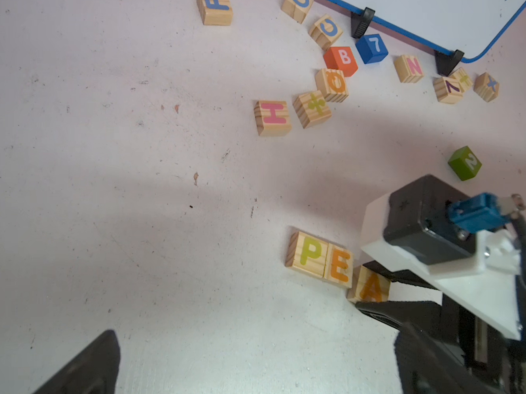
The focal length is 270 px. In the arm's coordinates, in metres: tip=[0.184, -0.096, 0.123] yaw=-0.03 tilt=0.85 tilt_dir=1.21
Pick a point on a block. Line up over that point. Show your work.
Block: at (215, 7)
Going straight down, the gripper lands at: (192, 317)
Offset right in the image ~ 0.003 m
Offset up in the image ~ 0.266 m
Image right, in the arm's axes = (cos(yaw), sin(yaw)) = (cos(-0.03), sin(-0.03)) = (1.000, -0.030)
Image up, in the arm's axes = (-sin(yaw), cos(yaw)) = (0.030, 1.000)
Move = offset right * image right + offset up * image up = 0.003 * (1.000, -0.030) + 0.266 * (0.030, 1.000) = (0.011, 0.266) m
New position = tip + move = (0.184, -0.096) + (0.011, 0.266) = (0.195, 0.170) m
Length of the move = sqrt(0.011**2 + 0.266**2) = 0.266 m
Lined up before moving (within 0.02 m)? 0.266 >= 0.02, so no
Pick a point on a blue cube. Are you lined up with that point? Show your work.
Blue cube: at (370, 47)
Going straight down, the gripper lands at: (192, 317)
Offset right in the image ~ 0.196 m
Offset up in the image ~ 0.281 m
Image right, in the arm's axes = (cos(yaw), sin(yaw)) = (cos(-0.03), sin(-0.03)) = (1.000, -0.030)
Image up, in the arm's axes = (-sin(yaw), cos(yaw)) = (0.030, 1.000)
Move = offset right * image right + offset up * image up = 0.196 * (1.000, -0.030) + 0.281 * (0.030, 1.000) = (0.204, 0.275) m
New position = tip + move = (0.184, -0.096) + (0.204, 0.275) = (0.388, 0.179) m
Length of the move = sqrt(0.204**2 + 0.275**2) = 0.342 m
Lined up (within 0.02 m)? 0.342 >= 0.02, so no
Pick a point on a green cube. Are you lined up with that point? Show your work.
Green cube: at (465, 164)
Going straight down, the gripper lands at: (192, 317)
Offset right in the image ~ 0.319 m
Offset up in the image ~ 0.154 m
Image right, in the arm's axes = (cos(yaw), sin(yaw)) = (cos(-0.03), sin(-0.03)) = (1.000, -0.030)
Image up, in the arm's axes = (-sin(yaw), cos(yaw)) = (0.030, 1.000)
Move = offset right * image right + offset up * image up = 0.319 * (1.000, -0.030) + 0.154 * (0.030, 1.000) = (0.324, 0.144) m
New position = tip + move = (0.184, -0.096) + (0.324, 0.144) = (0.508, 0.048) m
Length of the move = sqrt(0.324**2 + 0.144**2) = 0.355 m
Lined up (within 0.02 m)? 0.355 >= 0.02, so no
